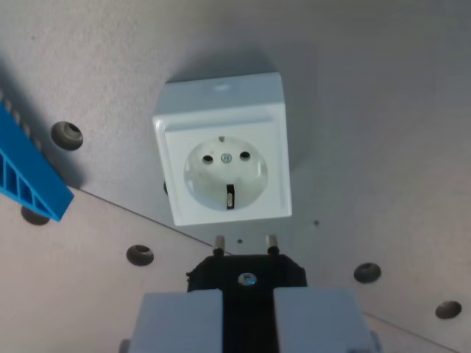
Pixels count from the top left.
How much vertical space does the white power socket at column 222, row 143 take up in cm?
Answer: 5.0 centimetres
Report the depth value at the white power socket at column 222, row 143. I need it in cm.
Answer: 21.9 centimetres
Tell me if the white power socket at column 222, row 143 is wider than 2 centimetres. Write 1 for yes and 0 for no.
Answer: 1
